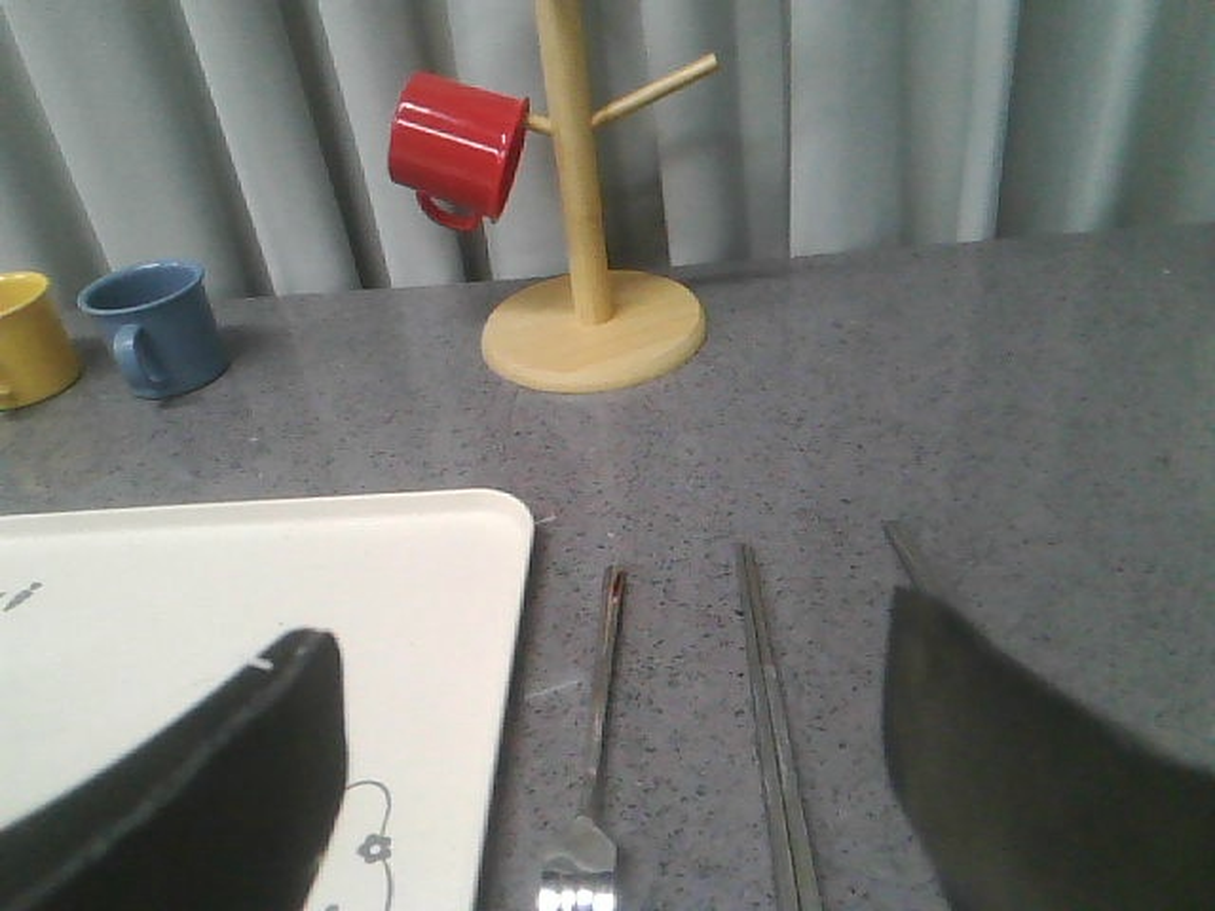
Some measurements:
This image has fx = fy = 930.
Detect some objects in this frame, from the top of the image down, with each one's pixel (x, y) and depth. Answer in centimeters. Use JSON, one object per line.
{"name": "gray curtain", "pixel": [247, 139], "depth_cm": 66.0}
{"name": "red mug", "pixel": [456, 145], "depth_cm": 52.4}
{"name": "blue mug", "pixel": [156, 319], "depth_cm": 58.0}
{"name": "wooden mug tree", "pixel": [595, 327], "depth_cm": 60.8}
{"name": "white tray", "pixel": [114, 623], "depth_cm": 43.3}
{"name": "metal chopstick", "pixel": [788, 832], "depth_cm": 31.8}
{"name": "fork", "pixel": [578, 868], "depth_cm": 31.7}

